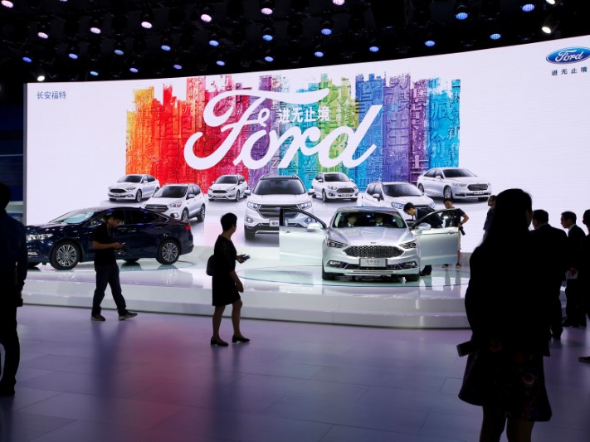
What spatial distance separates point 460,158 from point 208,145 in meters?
5.88

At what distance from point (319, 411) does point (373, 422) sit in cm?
43

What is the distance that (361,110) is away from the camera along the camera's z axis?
13.9 metres

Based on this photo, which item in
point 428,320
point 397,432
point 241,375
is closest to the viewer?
point 397,432

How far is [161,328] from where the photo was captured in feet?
25.4

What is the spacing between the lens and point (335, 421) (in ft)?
14.1

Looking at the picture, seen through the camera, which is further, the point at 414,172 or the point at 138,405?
the point at 414,172

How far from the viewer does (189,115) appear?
15207 mm

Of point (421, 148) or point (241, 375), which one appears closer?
point (241, 375)

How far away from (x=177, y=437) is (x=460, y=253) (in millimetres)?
9836

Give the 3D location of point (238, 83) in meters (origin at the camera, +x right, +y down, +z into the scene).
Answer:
(-1.33, -3.25, 14.85)

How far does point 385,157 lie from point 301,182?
1926 millimetres

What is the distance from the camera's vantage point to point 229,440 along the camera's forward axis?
388 cm

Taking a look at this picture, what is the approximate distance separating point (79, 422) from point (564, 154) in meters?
10.4

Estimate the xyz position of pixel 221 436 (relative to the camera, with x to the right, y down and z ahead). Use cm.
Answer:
(-46, 135, 395)

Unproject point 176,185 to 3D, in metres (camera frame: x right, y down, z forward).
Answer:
(-2.83, -0.85, 15.00)

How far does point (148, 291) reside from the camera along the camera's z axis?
9.25 metres

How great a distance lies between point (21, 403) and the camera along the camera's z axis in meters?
4.60

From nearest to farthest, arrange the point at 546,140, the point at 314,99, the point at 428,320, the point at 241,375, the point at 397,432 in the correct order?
the point at 397,432 → the point at 241,375 → the point at 428,320 → the point at 546,140 → the point at 314,99

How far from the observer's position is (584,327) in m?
8.03

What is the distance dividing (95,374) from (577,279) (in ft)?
18.4

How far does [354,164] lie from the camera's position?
45.9ft

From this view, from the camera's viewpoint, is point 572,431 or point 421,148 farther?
point 421,148
